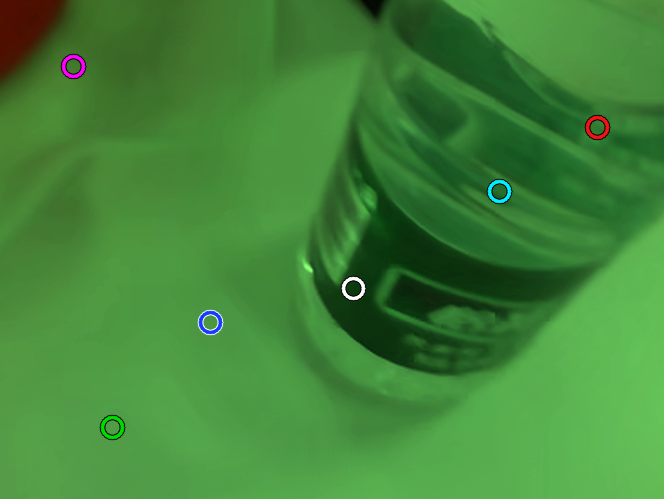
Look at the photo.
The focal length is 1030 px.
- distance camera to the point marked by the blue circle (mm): 255
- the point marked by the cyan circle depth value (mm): 167
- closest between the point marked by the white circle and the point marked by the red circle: point marked by the red circle
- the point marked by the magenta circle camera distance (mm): 274
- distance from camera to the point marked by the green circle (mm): 238
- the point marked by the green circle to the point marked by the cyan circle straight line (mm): 117
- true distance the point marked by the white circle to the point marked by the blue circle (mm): 55
